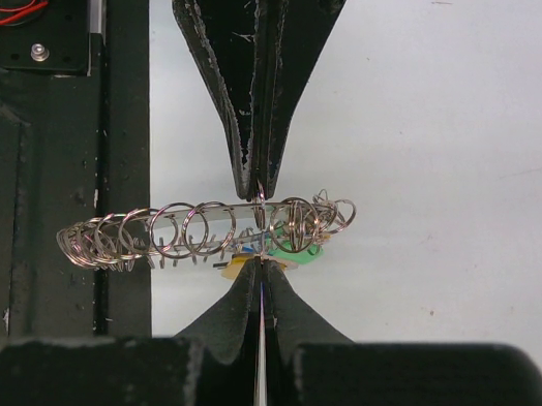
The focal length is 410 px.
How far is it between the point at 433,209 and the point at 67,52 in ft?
1.183

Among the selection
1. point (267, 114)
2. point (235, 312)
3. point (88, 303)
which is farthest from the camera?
point (88, 303)

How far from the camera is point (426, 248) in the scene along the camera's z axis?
37.6cm

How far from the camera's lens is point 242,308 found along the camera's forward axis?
3.72 inches

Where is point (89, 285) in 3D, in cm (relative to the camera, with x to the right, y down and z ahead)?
(-14.3, 6.5, 31.2)

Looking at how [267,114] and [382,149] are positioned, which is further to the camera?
[382,149]

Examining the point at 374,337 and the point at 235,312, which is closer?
the point at 235,312

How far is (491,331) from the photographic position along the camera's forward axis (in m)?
0.366

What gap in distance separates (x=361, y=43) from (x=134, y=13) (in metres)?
0.225

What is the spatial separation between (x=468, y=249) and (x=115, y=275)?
1.047 ft

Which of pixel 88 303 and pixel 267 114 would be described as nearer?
pixel 267 114

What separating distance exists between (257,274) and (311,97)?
11.91 inches

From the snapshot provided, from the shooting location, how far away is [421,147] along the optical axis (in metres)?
0.404

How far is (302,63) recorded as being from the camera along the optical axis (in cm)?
11.7

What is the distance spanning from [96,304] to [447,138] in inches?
14.19

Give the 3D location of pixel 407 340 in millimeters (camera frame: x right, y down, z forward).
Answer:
(119, 121, 349)

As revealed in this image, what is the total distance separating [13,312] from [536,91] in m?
0.548

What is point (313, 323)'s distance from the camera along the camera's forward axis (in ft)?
0.281

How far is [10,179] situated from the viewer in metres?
0.319

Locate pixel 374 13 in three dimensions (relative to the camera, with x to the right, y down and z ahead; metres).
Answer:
(0.110, -0.200, 0.436)

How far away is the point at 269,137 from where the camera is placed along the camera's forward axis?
13.3 cm

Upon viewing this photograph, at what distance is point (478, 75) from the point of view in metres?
0.440

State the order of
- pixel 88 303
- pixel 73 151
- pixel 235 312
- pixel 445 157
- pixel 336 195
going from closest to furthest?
pixel 235 312
pixel 88 303
pixel 73 151
pixel 336 195
pixel 445 157
